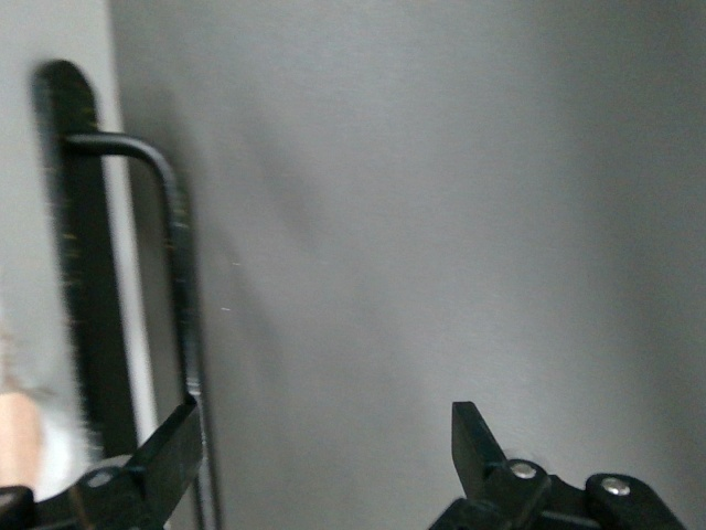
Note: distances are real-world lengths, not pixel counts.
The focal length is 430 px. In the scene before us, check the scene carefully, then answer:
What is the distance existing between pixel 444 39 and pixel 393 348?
20.4cm

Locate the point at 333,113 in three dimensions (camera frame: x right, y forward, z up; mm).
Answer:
(-14, 271, 99)

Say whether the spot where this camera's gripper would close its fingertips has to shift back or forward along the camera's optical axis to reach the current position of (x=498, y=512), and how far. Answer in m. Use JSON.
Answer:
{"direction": "back", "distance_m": 0.080}

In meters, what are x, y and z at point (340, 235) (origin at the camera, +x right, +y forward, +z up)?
(-0.011, 0.285, 0.023)

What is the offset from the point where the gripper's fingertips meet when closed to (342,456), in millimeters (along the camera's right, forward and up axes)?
(0, 151, -76)

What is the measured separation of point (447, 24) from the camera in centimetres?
26.3

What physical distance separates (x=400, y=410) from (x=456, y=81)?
0.23 meters

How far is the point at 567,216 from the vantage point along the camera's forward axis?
28.7 centimetres

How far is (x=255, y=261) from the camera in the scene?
0.29m

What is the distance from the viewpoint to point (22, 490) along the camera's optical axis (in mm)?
99

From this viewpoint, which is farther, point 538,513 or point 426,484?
point 426,484

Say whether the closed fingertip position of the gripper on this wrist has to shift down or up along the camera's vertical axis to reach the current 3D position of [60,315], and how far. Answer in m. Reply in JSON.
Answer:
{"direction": "up", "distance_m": 0.042}

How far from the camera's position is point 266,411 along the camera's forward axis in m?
0.31

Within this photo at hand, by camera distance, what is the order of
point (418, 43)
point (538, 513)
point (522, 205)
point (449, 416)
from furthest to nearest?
1. point (449, 416)
2. point (522, 205)
3. point (418, 43)
4. point (538, 513)

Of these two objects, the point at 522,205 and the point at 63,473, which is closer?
the point at 63,473

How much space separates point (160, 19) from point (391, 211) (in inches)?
7.24

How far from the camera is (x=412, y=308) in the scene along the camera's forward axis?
29.6 cm

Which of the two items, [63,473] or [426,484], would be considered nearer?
[63,473]

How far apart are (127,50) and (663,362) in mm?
420

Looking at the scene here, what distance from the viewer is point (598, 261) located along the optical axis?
0.29 metres

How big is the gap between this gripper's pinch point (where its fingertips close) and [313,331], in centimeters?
13.6

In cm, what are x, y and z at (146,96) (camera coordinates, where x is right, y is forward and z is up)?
(-13.2, 26.6, 10.9)

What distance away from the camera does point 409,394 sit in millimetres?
308

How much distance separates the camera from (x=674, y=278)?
297mm

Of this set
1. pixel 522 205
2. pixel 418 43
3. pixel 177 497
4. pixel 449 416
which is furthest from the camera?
pixel 449 416

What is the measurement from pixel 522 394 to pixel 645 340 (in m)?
0.10

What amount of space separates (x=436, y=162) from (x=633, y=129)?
0.431ft
